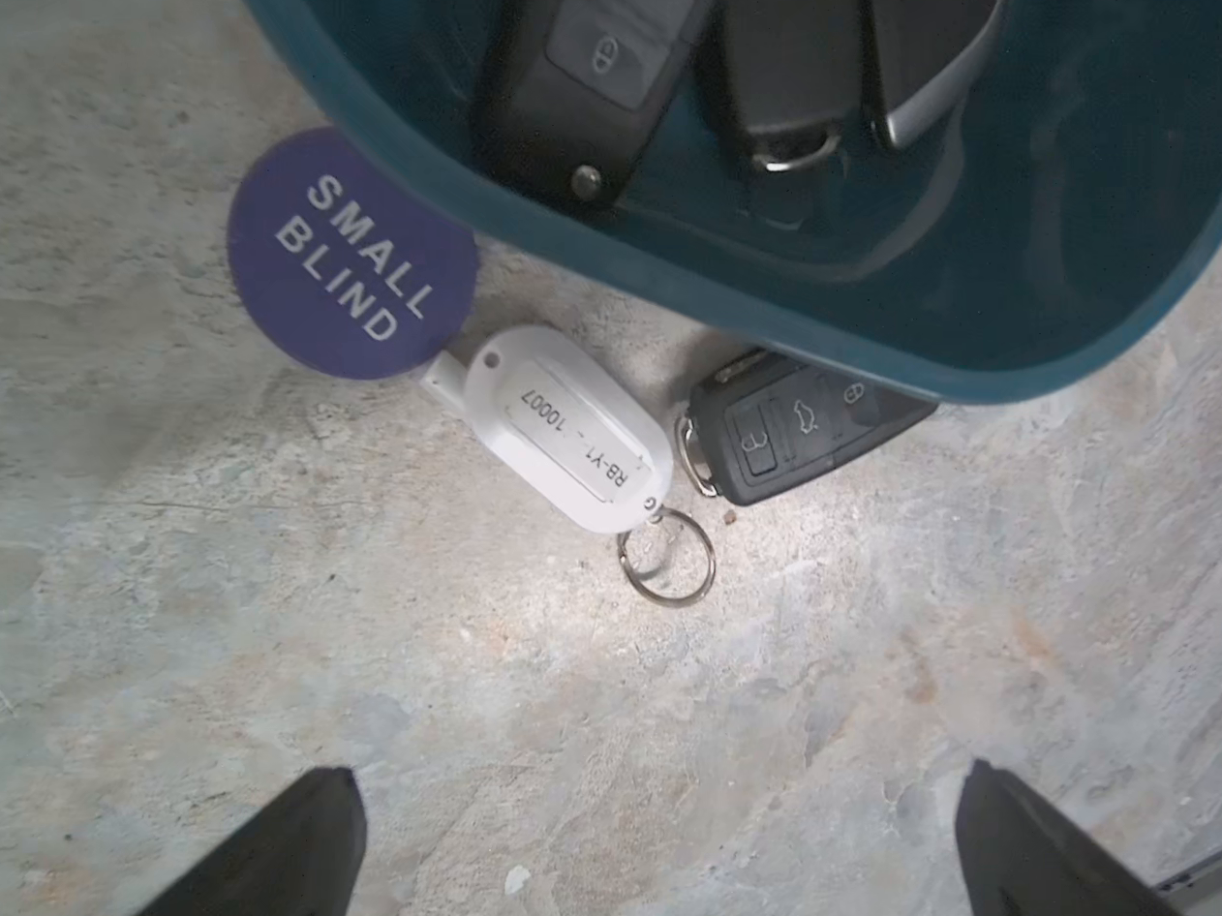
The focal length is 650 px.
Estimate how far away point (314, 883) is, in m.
0.082
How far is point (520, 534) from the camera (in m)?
0.159
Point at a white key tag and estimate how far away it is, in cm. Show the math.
Pixel: (569, 427)
Edge pixels: (547, 498), (639, 404)
Apparent size = √((639 - 547)² + (498 - 404)²) = 132 px
Actual size ≈ 2.9 cm
Depth = focal length · actual size / apparent size = 650 · 2.9 / 132 = 14.3 cm
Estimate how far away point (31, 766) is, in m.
0.143
